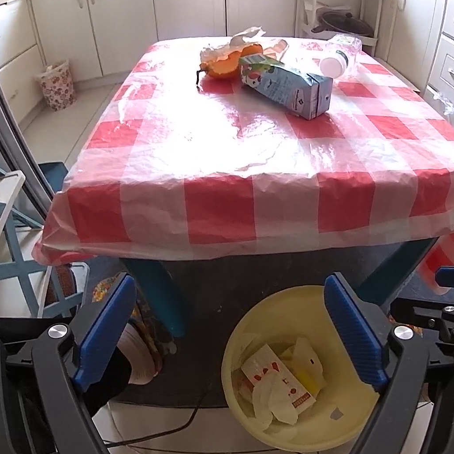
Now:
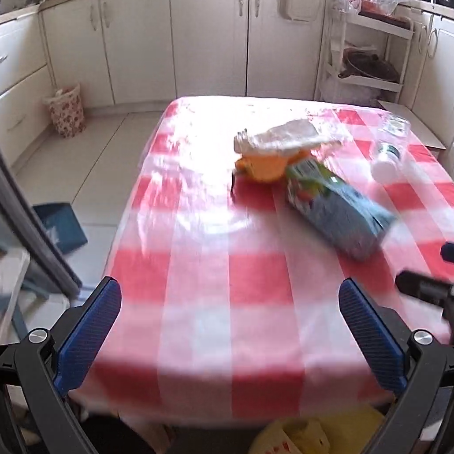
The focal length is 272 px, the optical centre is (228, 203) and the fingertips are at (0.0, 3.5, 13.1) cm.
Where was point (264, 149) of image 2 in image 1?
[222, 51]
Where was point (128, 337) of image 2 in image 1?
[100, 166]
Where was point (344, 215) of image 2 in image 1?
[286, 80]
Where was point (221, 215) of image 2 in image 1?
[187, 98]
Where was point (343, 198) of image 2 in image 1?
[284, 69]
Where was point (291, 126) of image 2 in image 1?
[245, 34]
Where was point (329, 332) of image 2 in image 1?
[275, 154]
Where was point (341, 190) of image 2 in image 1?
[283, 66]
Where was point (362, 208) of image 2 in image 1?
[300, 73]
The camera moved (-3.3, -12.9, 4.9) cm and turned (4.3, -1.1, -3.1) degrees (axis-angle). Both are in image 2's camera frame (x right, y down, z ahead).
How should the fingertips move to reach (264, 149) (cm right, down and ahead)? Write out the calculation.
Same point in image 1: (222, 51)
Lens distortion: too large to triangulate
Depth ≈ 30.9 cm
Right of the camera = (x - centre x) * depth / focal length = (264 - 228) * 30.9 / 272 = 4.1 cm
Down from the camera = (y - centre y) * depth / focal length = (149 - 203) * 30.9 / 272 = -6.1 cm
Offset = (right, down, depth) - fingertips = (4.1, -6.1, 30.9) - (0.0, 3.5, 13.1) = (4.1, -9.6, 17.8) cm
Between the fingers? no
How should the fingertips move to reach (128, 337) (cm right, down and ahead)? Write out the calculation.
Same point in image 1: (100, 166)
Lens distortion: too large to triangulate
Depth ≈ 18.7 cm
Right of the camera ≈ -8.0 cm
Down from the camera ≈ 10.7 cm
Offset = (right, down, depth) - fingertips = (-8.0, 10.7, 18.7) - (0.0, 3.5, 13.1) = (-8.0, 7.2, 5.6) cm
Between the fingers? no
